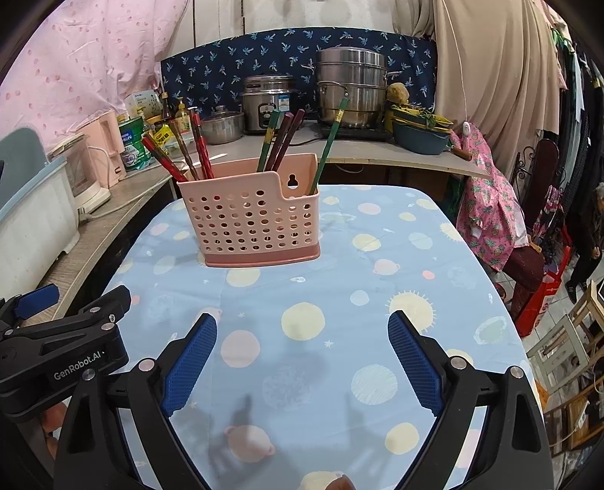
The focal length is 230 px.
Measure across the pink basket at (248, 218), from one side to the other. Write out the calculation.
Physical size ≈ 15.9 cm
Edges: (246, 159), (256, 266)
Apparent size = √((256 − 246)² + (266 − 159)²) = 107 px
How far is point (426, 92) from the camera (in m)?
0.815
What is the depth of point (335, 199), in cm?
49.4
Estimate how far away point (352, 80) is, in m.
0.636
